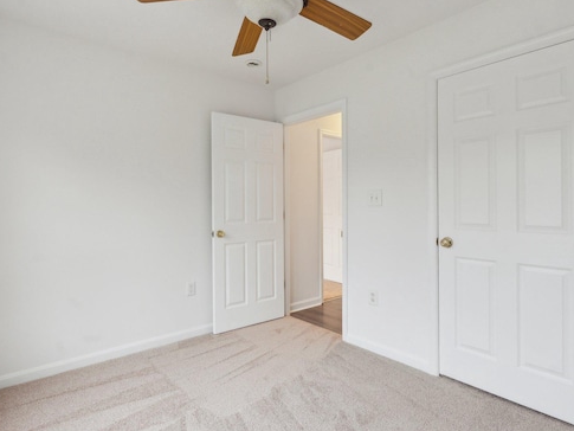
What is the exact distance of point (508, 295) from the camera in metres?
2.20

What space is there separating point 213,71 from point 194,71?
17 cm

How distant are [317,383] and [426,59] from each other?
2.32m

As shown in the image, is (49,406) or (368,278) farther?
(368,278)

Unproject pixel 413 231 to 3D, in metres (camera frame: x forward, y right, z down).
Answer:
(2.62, 0.91, 0.11)

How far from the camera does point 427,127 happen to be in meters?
2.50

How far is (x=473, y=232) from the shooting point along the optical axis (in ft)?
7.69

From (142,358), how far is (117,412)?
73cm

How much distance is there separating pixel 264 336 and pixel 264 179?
1.47 m

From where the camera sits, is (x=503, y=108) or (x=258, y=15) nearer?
(x=258, y=15)

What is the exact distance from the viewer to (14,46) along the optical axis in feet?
7.43

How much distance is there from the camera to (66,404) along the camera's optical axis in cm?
212

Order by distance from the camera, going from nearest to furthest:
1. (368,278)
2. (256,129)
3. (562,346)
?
(562,346) → (368,278) → (256,129)

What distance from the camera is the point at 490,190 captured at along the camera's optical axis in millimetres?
2252

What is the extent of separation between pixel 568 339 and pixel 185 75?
3.25 metres

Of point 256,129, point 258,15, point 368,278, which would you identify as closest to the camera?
point 258,15

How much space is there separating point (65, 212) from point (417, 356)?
8.93ft

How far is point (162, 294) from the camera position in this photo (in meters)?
3.00

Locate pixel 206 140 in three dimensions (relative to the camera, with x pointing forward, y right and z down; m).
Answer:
(3.22, -0.74, -0.69)

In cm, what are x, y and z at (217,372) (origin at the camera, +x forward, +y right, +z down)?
(253, -49, 110)

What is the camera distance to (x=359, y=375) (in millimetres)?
2515

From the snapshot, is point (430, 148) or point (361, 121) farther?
point (361, 121)

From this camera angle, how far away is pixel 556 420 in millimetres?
2025
